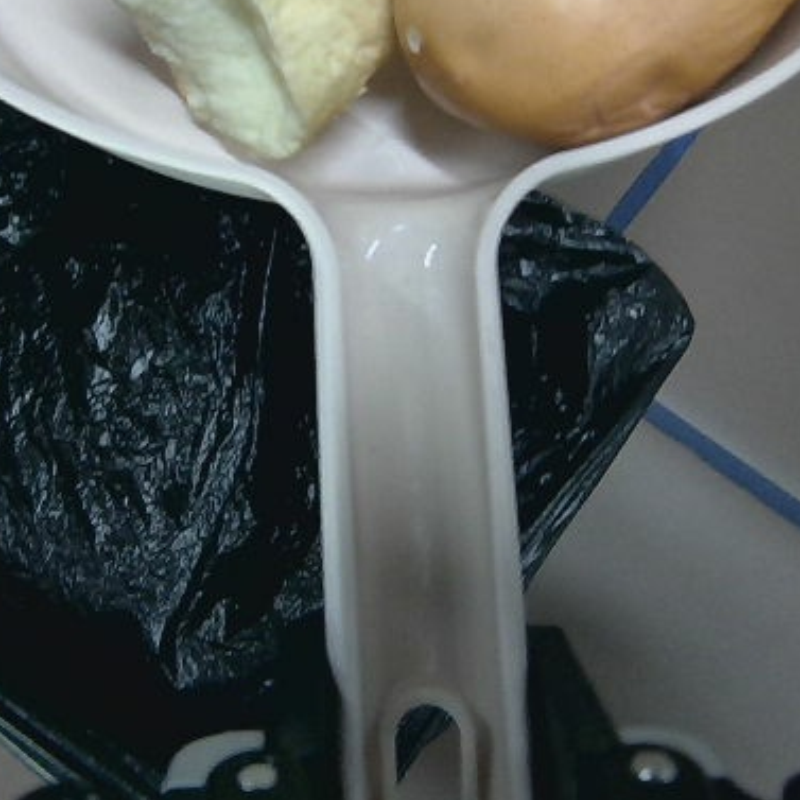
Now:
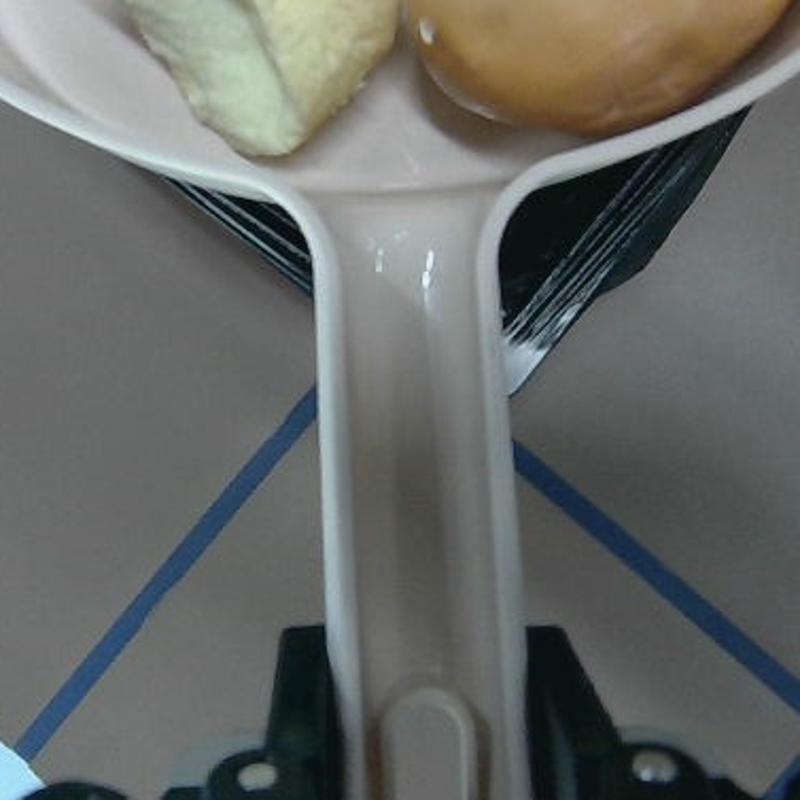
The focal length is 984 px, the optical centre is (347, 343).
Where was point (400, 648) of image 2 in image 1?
moved
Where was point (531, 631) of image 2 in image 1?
on the gripper
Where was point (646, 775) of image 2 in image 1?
on the gripper
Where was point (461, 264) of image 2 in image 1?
moved
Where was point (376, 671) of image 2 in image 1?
moved
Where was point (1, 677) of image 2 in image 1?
out of view
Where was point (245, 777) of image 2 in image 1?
on the gripper
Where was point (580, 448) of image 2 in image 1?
out of view
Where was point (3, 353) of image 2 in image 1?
out of view
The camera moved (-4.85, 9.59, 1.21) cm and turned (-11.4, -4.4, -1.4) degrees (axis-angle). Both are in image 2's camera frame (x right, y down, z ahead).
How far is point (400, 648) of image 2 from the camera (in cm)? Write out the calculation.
Same point in image 1: it moved, so can't triangulate
Depth by eye ≈ 14.1 cm
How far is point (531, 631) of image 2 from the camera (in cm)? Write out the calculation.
Same point in image 1: it moves with the camera, so can't triangulate
Depth by eye ≈ 15.6 cm
